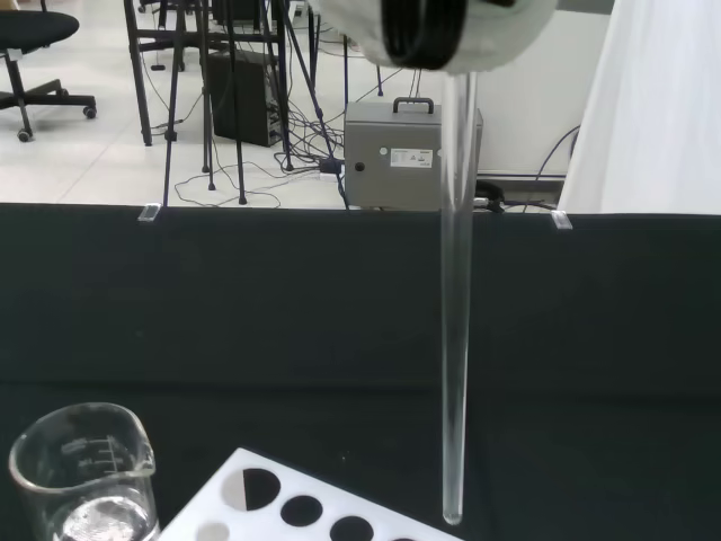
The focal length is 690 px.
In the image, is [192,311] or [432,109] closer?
[192,311]

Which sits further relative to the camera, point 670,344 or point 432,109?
point 432,109

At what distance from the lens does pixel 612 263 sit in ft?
2.48

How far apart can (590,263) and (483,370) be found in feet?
0.78

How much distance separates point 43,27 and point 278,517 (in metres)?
3.19

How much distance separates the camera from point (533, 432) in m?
0.53

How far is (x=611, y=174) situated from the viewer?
167.9 centimetres

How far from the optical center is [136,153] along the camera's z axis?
9.888 ft

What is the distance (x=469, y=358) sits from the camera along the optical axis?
0.60 metres

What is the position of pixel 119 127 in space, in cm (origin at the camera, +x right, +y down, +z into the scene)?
(-115.8, -68.4, 329.4)

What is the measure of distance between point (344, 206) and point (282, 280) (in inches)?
76.04

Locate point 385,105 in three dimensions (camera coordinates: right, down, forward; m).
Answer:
(0.076, -0.578, 2.393)

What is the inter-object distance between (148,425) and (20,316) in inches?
8.26

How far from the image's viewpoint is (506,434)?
52.4 centimetres

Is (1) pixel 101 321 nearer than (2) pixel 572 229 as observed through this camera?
Yes

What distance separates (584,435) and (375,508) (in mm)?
237

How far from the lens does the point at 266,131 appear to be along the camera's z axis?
3.11 meters

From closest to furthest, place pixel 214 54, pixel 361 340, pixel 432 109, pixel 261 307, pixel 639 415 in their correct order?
pixel 639 415
pixel 361 340
pixel 261 307
pixel 432 109
pixel 214 54

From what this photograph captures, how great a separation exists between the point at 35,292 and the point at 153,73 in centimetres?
350.2

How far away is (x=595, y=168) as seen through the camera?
5.805ft

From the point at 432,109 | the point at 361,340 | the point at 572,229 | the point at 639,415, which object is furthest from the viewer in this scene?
the point at 432,109

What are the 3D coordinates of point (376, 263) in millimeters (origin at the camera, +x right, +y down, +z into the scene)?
(14, -9, 744)

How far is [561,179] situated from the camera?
254.9cm
